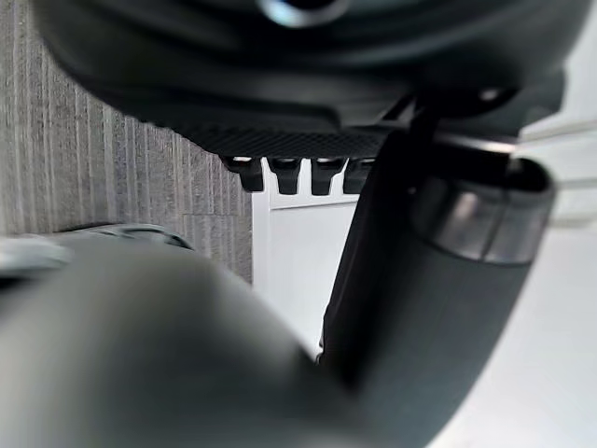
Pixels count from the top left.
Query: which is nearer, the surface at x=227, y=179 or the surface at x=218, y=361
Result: surface at x=218, y=361
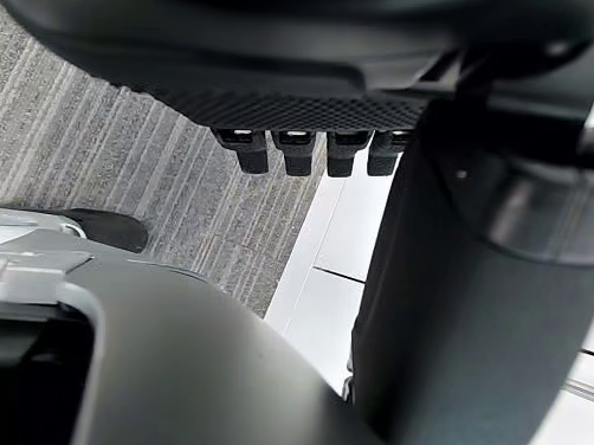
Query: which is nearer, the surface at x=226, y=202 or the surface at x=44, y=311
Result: surface at x=44, y=311
